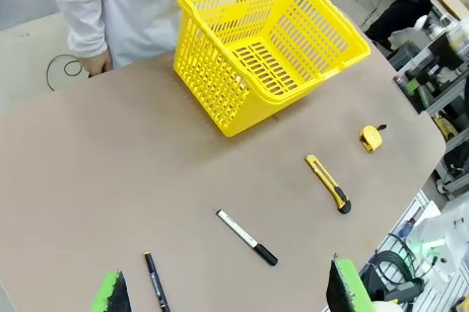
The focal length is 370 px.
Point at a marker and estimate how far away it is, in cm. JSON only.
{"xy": [257, 247], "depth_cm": 61.1}
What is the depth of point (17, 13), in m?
1.735
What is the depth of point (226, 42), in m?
0.791
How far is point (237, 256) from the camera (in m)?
0.599
